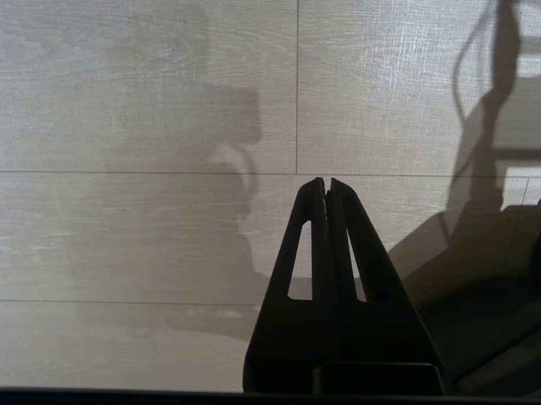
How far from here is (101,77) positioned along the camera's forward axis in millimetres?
421

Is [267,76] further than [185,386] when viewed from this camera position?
No

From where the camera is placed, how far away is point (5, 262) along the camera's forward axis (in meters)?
0.530

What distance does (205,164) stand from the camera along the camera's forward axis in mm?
450

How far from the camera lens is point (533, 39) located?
1.203 feet

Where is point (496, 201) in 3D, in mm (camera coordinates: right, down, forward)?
(282, -2, 438)

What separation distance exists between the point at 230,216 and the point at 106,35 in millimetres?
243

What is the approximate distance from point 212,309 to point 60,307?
227 mm

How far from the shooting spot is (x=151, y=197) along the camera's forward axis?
47.2cm

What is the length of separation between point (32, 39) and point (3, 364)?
0.505m

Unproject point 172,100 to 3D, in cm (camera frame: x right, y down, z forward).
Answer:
(-11.0, -11.6, 42.4)

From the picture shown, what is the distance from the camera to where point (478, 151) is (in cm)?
41.7

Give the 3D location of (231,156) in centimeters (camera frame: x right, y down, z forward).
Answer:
(-4.5, -5.6, 44.3)

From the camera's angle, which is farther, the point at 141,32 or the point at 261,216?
the point at 261,216

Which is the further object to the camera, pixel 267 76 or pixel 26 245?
pixel 26 245

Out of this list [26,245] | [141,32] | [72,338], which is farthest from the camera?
[72,338]

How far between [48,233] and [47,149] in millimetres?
119

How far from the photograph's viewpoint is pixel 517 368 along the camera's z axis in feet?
0.889

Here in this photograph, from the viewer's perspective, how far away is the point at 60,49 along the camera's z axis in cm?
41.3

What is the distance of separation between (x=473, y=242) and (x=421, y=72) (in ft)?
0.757

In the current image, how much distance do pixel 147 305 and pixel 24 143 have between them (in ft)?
0.859

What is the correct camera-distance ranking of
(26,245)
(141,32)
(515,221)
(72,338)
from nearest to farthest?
(141,32) < (515,221) < (26,245) < (72,338)

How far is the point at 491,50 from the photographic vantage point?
0.375m
